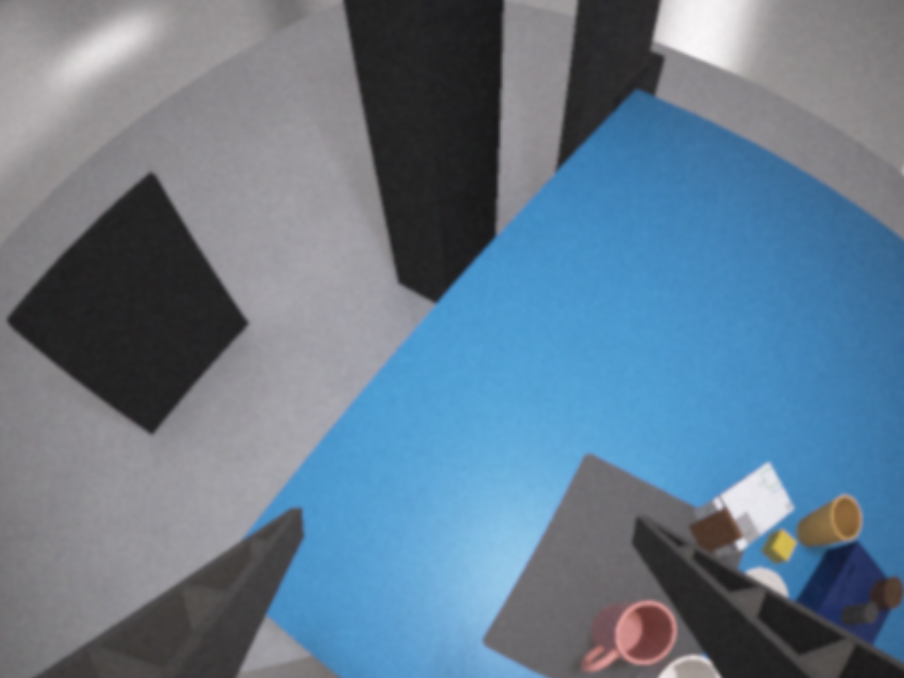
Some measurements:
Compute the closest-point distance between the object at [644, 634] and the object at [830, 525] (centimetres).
27cm.
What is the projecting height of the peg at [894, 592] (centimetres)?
3cm.
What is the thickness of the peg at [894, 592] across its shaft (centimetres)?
5cm.
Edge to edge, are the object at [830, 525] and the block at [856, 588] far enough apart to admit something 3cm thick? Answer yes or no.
No.
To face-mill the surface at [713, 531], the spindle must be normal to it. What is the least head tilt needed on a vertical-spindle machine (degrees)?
79°.
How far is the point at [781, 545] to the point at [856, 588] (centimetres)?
14cm.
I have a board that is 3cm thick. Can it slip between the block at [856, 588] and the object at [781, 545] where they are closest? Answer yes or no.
Yes.
